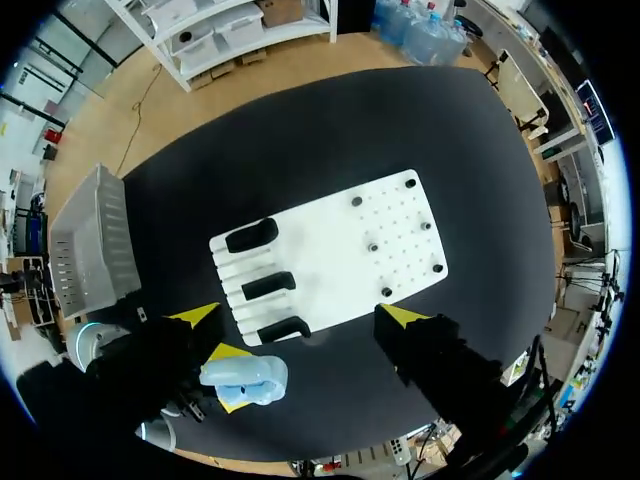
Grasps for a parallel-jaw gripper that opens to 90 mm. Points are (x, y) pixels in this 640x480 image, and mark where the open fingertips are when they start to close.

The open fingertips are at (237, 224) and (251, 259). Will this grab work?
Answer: Yes

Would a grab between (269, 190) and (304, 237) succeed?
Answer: No

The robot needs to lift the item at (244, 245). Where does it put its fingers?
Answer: [[249, 218], [262, 256]]

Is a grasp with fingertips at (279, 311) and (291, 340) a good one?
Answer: Yes

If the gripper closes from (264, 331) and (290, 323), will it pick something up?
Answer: No

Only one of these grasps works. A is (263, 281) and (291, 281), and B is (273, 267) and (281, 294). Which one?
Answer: B

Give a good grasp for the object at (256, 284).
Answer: [[266, 266], [277, 299]]

